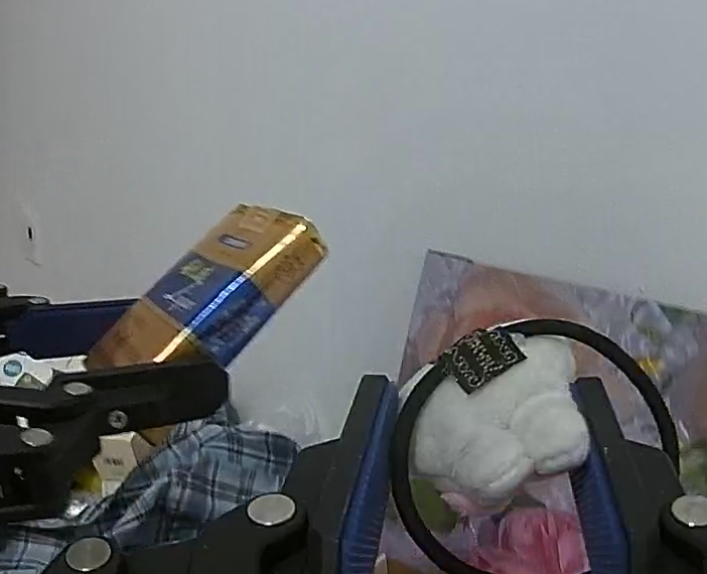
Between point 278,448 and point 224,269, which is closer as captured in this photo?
point 224,269

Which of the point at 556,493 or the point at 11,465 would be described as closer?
the point at 11,465

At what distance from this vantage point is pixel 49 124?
0.96 m

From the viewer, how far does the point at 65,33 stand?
909mm

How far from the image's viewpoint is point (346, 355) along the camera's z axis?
61.6cm

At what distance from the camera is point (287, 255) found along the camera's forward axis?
18.9 centimetres

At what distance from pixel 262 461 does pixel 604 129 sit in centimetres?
43.7

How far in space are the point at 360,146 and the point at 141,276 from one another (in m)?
0.41

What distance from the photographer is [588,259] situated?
458mm

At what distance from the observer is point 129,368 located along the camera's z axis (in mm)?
160

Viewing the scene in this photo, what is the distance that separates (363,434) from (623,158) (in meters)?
0.41

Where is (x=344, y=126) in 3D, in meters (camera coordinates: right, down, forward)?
(-0.011, -0.154, 0.585)

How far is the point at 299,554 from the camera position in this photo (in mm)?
77

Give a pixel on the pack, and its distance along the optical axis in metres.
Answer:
(220, 297), 0.183 metres

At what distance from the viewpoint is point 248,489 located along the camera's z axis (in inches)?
22.47

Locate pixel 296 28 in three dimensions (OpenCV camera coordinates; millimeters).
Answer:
(-67, -266, 609)

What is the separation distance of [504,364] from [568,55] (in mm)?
413
